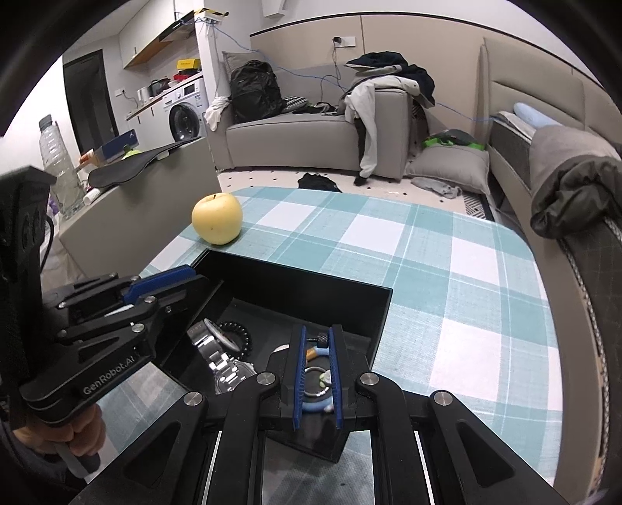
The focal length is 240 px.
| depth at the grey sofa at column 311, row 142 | 120 centimeters |
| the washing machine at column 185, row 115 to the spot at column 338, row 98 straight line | 135 centimeters |
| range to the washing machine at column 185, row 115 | 156 centimeters |
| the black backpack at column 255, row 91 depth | 117 centimeters |
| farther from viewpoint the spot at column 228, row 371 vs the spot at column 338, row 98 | the spot at column 338, row 98 |
